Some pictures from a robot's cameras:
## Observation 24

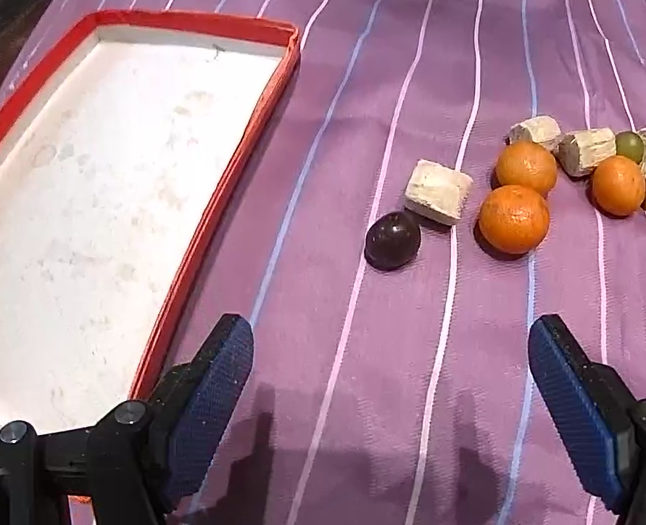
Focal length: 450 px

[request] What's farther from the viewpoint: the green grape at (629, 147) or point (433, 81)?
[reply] point (433, 81)
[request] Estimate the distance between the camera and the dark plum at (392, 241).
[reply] 20.6 cm
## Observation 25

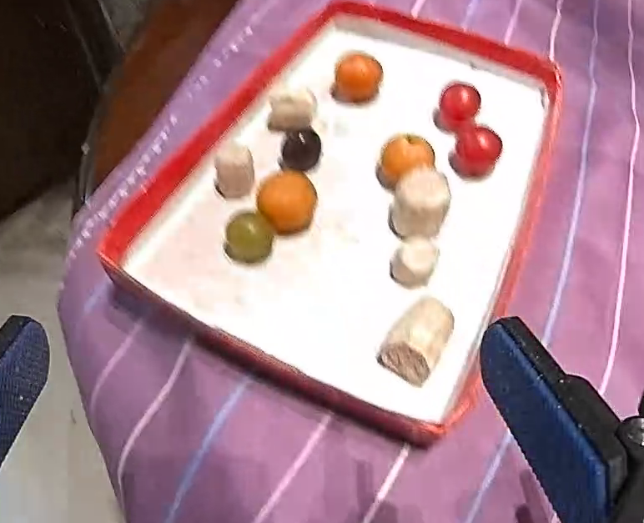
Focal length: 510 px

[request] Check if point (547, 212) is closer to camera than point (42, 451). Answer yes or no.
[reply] yes
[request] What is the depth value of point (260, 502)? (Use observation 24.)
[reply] 17.0 cm
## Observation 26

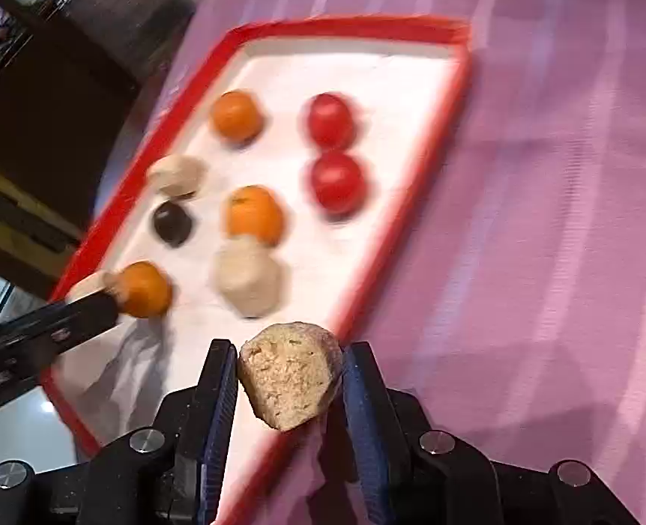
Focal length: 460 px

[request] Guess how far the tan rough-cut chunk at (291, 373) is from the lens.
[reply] 11.4 cm
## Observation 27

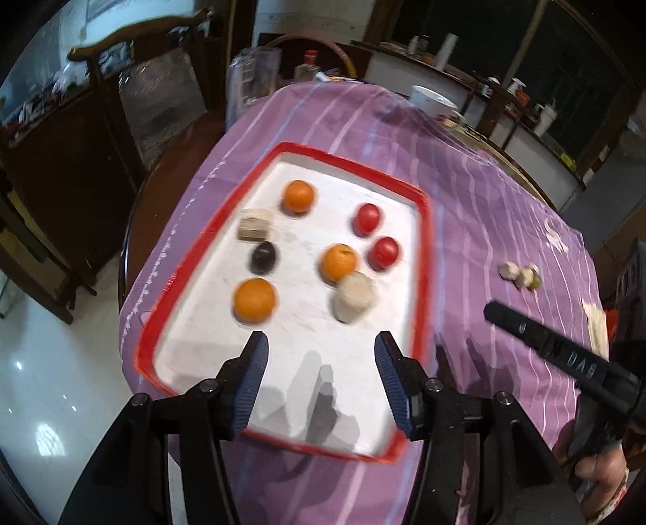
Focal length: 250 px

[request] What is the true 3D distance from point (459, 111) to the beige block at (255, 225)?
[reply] 160.0 cm
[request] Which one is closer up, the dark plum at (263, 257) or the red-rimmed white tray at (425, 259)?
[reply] the dark plum
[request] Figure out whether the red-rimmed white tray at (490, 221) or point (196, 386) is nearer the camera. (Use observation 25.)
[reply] point (196, 386)
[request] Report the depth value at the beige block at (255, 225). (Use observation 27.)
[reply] 21.8 cm
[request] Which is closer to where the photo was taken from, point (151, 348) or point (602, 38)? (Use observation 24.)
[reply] point (151, 348)
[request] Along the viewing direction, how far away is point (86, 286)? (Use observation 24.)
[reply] 21.8 cm
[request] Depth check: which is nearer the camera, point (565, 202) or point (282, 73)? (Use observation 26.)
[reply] point (565, 202)
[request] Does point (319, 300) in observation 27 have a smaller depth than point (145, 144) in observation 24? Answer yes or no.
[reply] yes
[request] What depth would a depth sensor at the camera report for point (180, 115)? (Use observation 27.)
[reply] 47.2 cm
